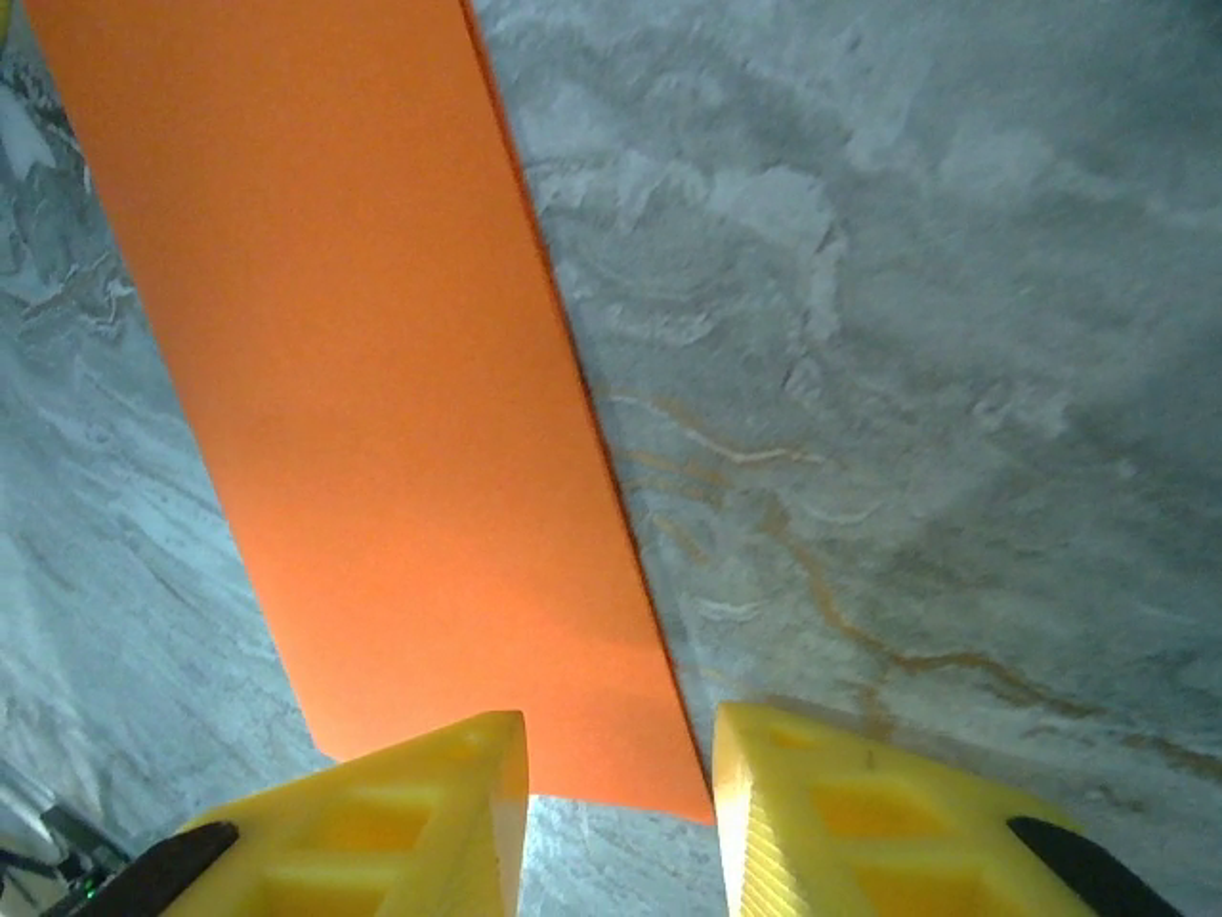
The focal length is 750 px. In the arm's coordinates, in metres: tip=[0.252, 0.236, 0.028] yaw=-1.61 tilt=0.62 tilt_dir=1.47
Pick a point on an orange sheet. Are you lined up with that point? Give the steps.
Orange sheet: at (302, 167)
Going straight down, the gripper lands at: (677, 681)
Offset right in the picture ≈ -0.062 m
Offset up in the picture ≈ 0.067 m
Picture right, in the arm's axes = (cos(yaw), sin(yaw)) = (cos(-1.61), sin(-1.61)) = (-0.039, -0.999)
Picture up, in the arm's axes = (-sin(yaw), cos(yaw)) = (0.999, -0.039)
Move = offset right × picture right + offset up × picture up = -0.062 × (-0.039, -0.999) + 0.067 × (0.999, -0.039) = (0.069, 0.059) m
Target = tip + move = (0.252, 0.236) + (0.069, 0.059) = (0.321, 0.295) m
Distance to move = √(0.069² + 0.059²) = 0.091 m
Lined up (within 0.02 m)? 0.091 ≥ 0.02, so no
